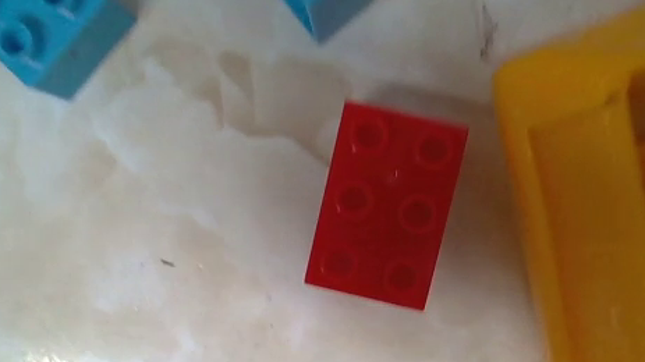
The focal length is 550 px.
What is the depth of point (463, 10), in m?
0.151
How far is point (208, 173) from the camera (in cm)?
15.9
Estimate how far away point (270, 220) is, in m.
0.159
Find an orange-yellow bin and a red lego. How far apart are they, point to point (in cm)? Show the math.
Orange-yellow bin: pixel (587, 279), depth ≈ 11.7 cm
Red lego: pixel (387, 202), depth ≈ 13.7 cm
Gap in the image plane ≈ 4.5 cm
Depth gap = 13.7 - 11.7 = 2.0 cm
Distance = √(gap in the image plane² + depth gap²) = √(4.5² + 2.0²) = 4.9 cm
